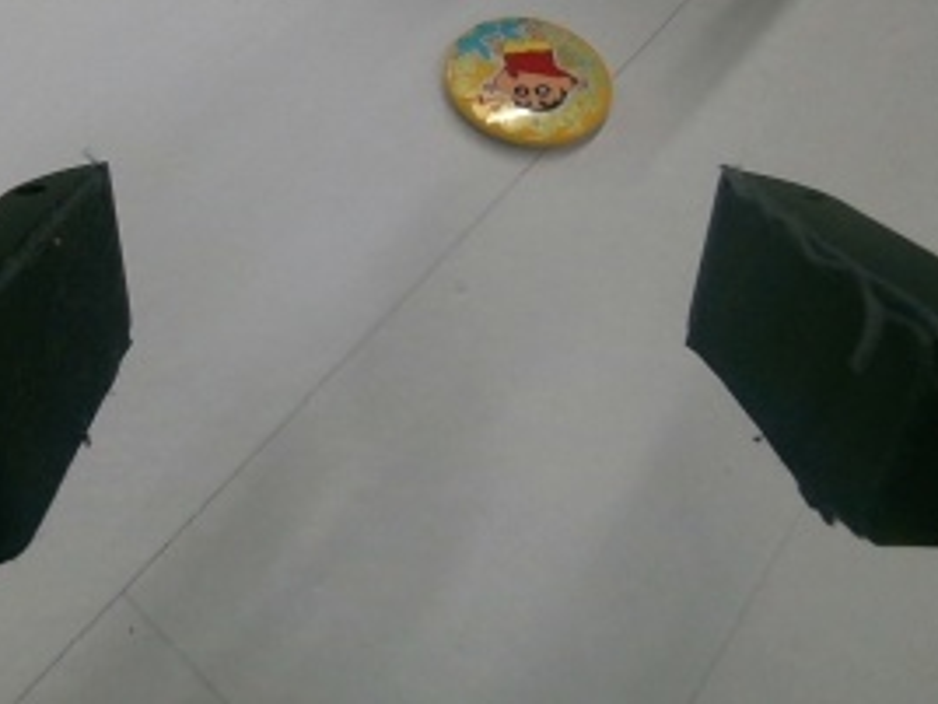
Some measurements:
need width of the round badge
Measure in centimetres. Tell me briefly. Approximately 4.4 centimeters.
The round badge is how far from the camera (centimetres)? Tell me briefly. Somewhere near 19.7 centimeters.
